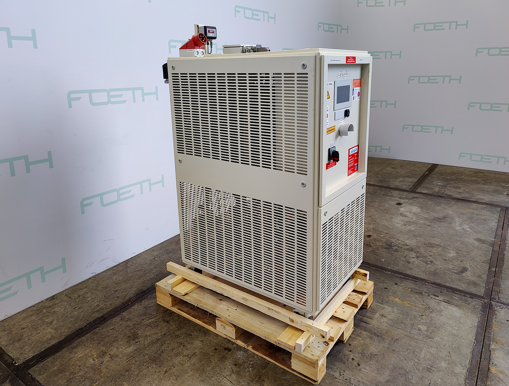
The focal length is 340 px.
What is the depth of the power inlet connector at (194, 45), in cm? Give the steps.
Endpoints: (179, 48), (204, 48)
Physical size: about 14.1 cm
Apparent size = 204 - 179 = 25 px
Depth = focal length * physical size / apparent size = 340 * 14.1 / 25 = 191.8 cm
